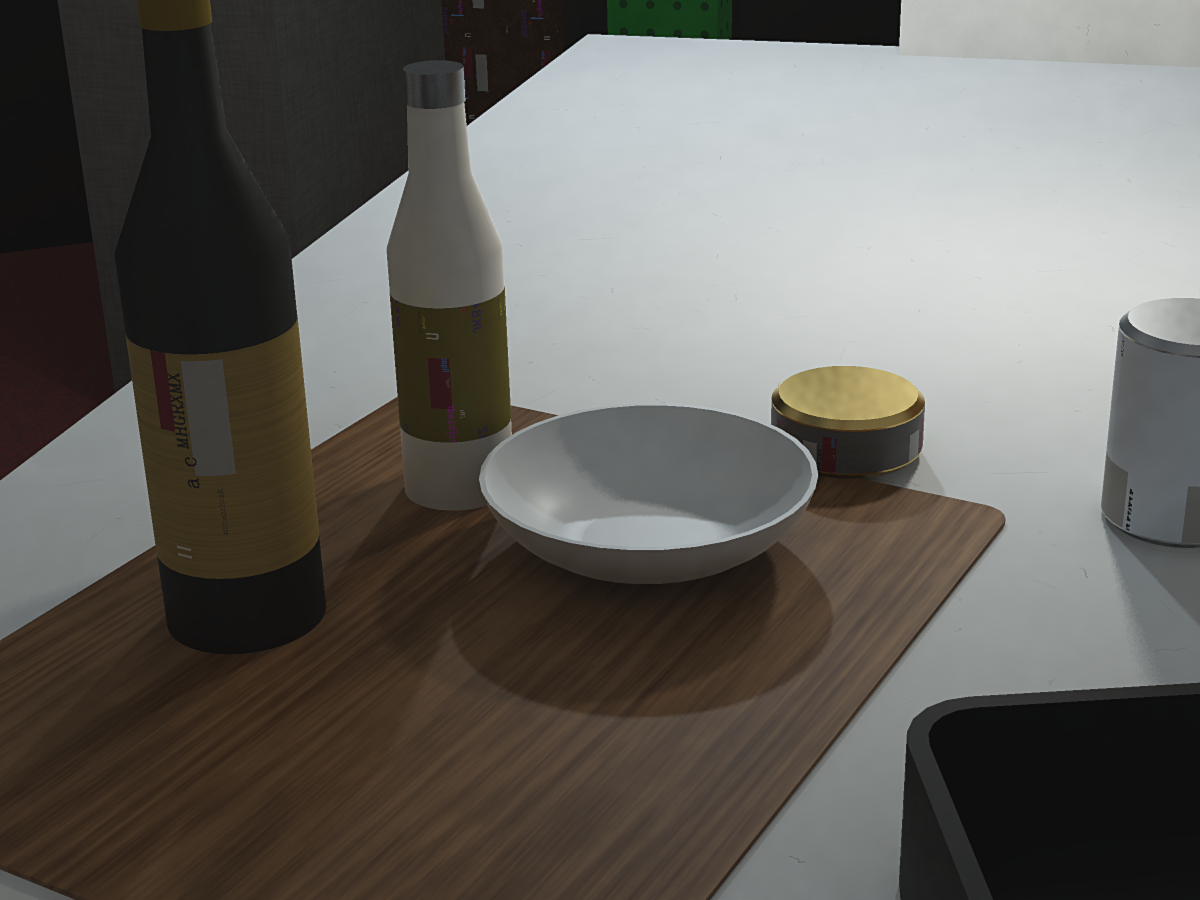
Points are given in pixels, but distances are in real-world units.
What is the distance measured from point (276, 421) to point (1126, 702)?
0.381 m

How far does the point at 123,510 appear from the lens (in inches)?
39.64

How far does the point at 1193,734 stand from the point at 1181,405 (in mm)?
248

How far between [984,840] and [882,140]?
1.017 m

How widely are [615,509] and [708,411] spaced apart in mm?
76

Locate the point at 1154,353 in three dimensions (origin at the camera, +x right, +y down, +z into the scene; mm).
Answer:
(269, -47, 902)

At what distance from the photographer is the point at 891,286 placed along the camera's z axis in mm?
1296

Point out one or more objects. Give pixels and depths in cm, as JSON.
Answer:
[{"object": "bottle", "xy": [446, 302], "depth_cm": 94.1}]

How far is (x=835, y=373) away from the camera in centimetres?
105.8

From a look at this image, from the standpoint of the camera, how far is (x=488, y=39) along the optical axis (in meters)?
3.469

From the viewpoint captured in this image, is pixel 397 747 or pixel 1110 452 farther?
pixel 1110 452

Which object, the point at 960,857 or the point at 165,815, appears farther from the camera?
the point at 165,815

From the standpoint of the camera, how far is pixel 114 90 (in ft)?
8.807

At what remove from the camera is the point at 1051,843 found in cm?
71.7

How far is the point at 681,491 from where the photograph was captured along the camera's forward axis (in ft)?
3.247

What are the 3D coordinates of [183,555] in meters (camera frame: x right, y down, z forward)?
(-0.190, 0.048, 0.845)

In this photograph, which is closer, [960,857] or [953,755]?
[960,857]

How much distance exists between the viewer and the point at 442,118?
917 millimetres
